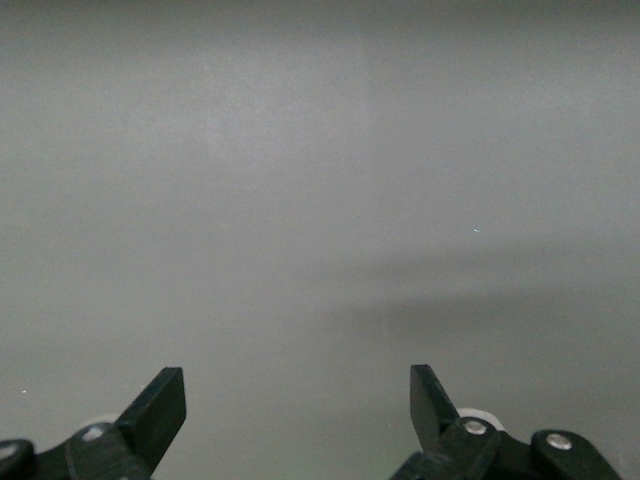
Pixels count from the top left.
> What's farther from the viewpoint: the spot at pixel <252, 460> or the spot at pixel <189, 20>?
spot at pixel <252, 460>
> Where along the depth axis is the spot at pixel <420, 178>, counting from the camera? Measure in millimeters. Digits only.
532
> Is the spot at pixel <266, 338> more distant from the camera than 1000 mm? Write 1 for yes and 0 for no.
0
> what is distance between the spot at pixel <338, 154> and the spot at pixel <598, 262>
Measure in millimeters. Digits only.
401
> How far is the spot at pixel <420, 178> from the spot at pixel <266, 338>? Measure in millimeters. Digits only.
321
